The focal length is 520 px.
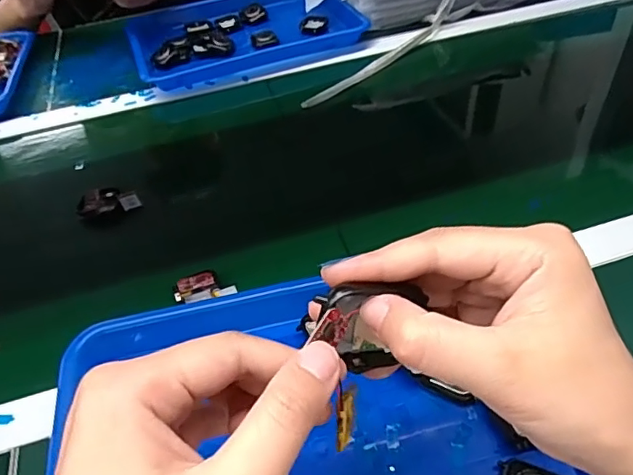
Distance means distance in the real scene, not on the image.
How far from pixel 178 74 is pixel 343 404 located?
0.641 m

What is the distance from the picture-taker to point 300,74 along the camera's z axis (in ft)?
2.448

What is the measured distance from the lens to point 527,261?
18.2 centimetres

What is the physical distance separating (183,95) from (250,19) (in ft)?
0.698

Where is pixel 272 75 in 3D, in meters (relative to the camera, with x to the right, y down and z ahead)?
(-0.061, -0.226, 0.735)

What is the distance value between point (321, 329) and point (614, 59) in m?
0.915

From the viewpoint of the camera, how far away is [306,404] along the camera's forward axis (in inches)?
6.15

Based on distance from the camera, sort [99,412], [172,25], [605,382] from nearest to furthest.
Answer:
[99,412]
[605,382]
[172,25]

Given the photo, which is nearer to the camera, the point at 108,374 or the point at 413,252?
the point at 108,374

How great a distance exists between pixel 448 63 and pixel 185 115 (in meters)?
0.414

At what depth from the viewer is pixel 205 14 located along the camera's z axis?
0.887 metres

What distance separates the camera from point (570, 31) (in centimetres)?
87.9

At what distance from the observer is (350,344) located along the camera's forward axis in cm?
21.0

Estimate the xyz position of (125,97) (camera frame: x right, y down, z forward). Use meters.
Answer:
(-0.260, -0.190, 0.717)

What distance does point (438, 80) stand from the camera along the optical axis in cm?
87.2

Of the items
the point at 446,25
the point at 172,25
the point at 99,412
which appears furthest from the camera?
the point at 172,25

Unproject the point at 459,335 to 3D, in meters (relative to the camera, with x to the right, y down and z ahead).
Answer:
(0.048, 0.033, 0.174)

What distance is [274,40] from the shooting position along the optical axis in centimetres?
77.1

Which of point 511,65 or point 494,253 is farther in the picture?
point 511,65

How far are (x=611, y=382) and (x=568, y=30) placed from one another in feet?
2.867

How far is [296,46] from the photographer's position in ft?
2.476

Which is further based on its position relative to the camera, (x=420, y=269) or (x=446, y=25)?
(x=446, y=25)

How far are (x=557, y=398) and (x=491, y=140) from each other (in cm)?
185.3
